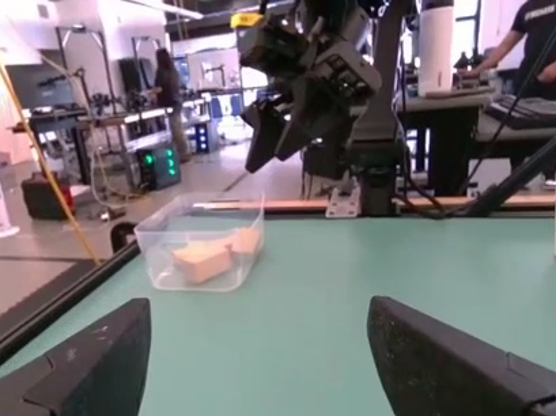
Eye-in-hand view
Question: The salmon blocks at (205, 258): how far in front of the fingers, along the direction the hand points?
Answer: 400 mm

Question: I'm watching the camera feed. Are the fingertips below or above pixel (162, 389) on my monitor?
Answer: above

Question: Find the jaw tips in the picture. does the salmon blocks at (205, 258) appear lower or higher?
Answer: higher

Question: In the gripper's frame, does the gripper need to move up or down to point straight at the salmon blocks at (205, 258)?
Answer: down

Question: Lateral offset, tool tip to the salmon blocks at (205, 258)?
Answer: 30 mm to the left

